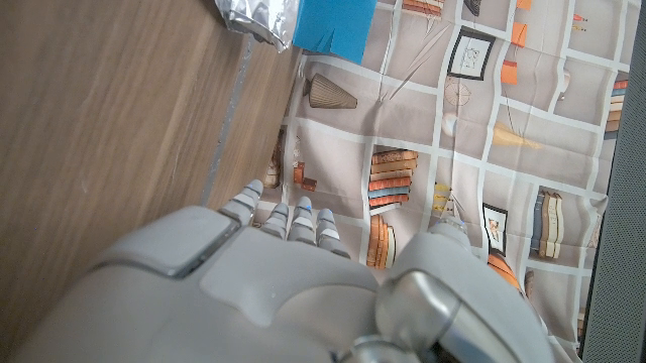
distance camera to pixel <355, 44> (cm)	43.0
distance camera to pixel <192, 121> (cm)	19.5
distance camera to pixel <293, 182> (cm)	52.3
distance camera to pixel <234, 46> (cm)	23.0
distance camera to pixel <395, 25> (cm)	55.2
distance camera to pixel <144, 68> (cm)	13.6
